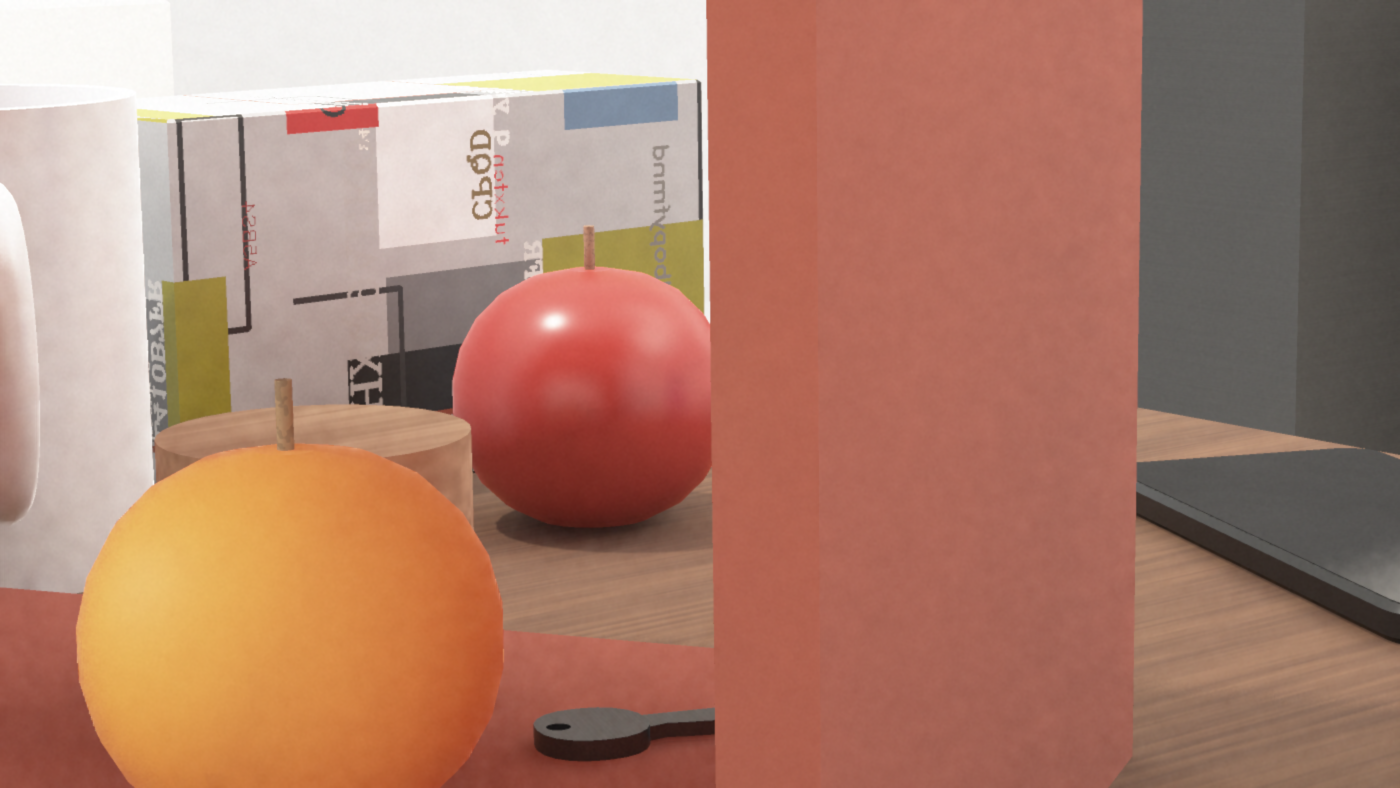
<question>how far away is the key at <613, 731> from the camera in this shot
Use cm. Answer in JSON.</question>
<answer>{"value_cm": 46.5}</answer>
<question>how far away is the surface at <98, 266> from the camera in this shot
Use cm. Answer in JSON.</question>
<answer>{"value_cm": 62.5}</answer>
<question>how far away is the surface at <591, 367> from the camera in this shot
Use cm. Answer in JSON.</question>
<answer>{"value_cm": 65.4}</answer>
<question>how far away is the surface at <479, 102> from the camera in this shot
Use cm. Answer in JSON.</question>
<answer>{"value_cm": 73.6}</answer>
